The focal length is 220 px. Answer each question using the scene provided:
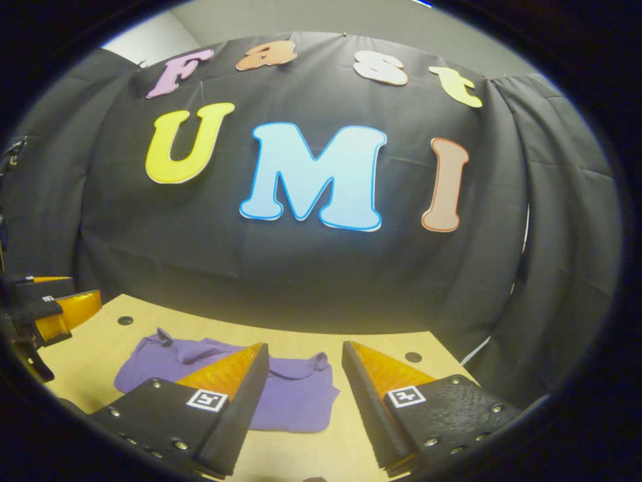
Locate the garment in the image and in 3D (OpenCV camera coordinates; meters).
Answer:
(297, 397), at (-0.037, 0.343, 0.306)

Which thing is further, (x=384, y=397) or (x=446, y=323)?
(x=446, y=323)

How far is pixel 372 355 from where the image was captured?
11.9 centimetres

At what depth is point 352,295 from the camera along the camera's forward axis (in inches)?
22.10

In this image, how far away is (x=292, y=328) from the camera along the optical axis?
57.5cm

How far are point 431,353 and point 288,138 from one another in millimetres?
787

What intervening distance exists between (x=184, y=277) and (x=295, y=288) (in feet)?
1.082

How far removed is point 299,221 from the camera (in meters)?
0.514

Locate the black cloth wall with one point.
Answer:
[303, 281]

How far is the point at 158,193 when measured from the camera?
0.493 m

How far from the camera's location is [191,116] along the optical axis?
18.84 inches

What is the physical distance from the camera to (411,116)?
493 millimetres

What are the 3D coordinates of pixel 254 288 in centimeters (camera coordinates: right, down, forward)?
(-17.7, 14.3, 54.0)

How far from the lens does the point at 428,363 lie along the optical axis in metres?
0.437

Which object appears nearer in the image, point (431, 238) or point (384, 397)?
point (384, 397)

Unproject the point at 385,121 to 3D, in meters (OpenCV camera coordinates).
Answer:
(0.187, -0.378, 0.494)

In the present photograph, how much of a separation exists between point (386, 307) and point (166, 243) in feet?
2.237

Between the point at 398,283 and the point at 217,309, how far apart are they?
53.0 cm

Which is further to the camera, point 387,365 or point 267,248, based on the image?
point 267,248
